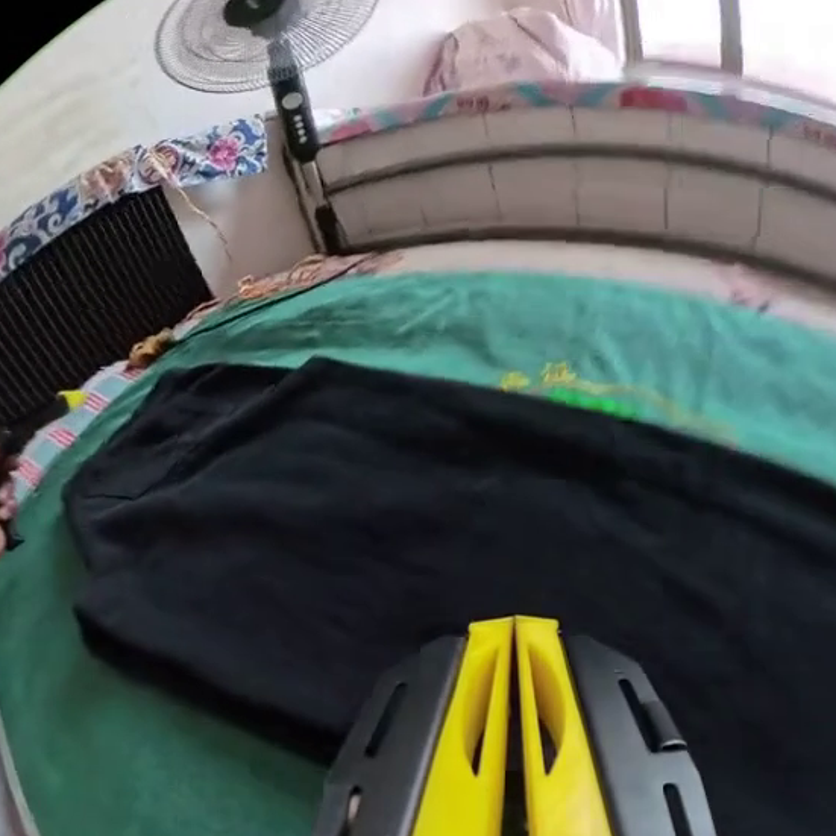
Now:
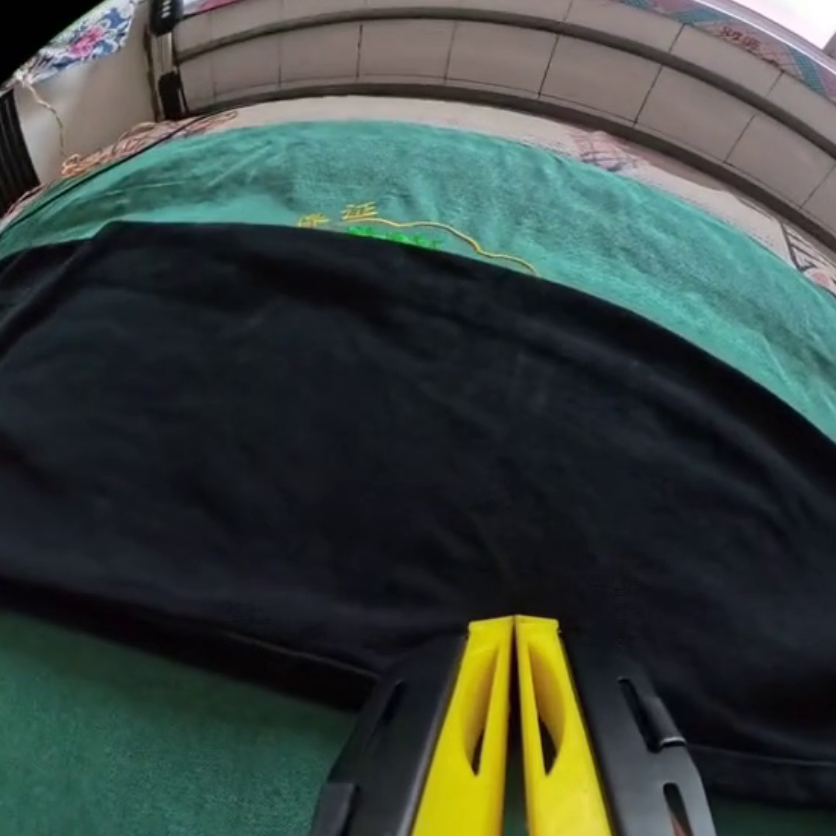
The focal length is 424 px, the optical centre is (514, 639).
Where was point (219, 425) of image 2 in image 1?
[469, 577]
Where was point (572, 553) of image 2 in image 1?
[796, 722]
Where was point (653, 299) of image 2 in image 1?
[832, 459]
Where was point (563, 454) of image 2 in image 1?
[785, 628]
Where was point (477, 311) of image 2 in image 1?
[698, 487]
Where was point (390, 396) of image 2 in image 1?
[632, 568]
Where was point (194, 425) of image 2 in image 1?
[444, 572]
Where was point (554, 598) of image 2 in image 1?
[781, 766]
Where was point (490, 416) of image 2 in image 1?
[722, 591]
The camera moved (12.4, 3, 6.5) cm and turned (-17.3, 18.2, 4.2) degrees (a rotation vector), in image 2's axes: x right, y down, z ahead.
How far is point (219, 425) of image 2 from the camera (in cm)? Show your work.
Match in image 1: (469, 577)
Lens distortion: too large to triangulate
Depth: about 41.7 cm
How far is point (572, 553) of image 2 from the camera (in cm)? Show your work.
Match in image 1: (796, 722)
Lens distortion: too large to triangulate
Depth: about 49.5 cm
